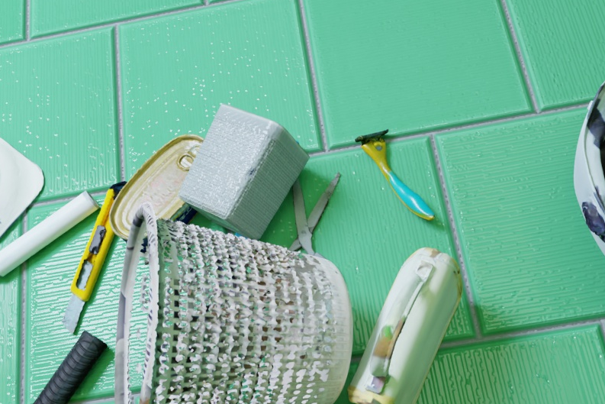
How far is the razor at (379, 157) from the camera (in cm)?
79.3
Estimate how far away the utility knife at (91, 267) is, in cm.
81.4
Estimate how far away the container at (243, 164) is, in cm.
76.9
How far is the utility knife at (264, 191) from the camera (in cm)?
81.1
